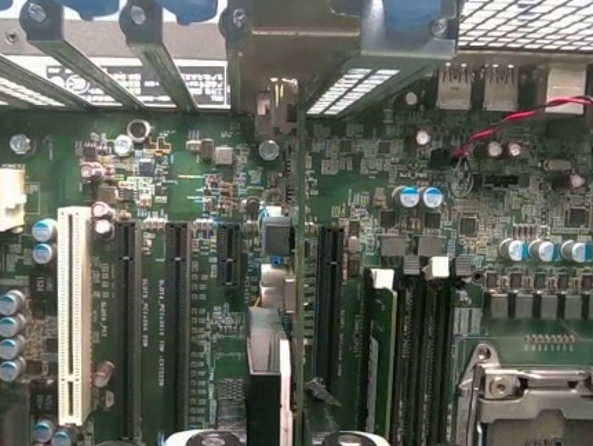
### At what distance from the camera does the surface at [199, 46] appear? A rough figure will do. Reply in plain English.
Measured from the camera, the surface at [199, 46] is 5in away.

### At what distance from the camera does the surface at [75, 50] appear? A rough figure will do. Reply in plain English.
Measured from the camera, the surface at [75, 50] is 5in away.

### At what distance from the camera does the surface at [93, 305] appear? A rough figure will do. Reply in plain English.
Measured from the camera, the surface at [93, 305] is 8in away.

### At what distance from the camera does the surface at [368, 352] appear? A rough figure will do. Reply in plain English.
Measured from the camera, the surface at [368, 352] is 9in away.

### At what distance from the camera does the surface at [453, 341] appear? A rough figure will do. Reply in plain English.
Measured from the camera, the surface at [453, 341] is 9in away.

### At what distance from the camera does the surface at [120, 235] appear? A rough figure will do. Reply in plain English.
Measured from the camera, the surface at [120, 235] is 8in away.

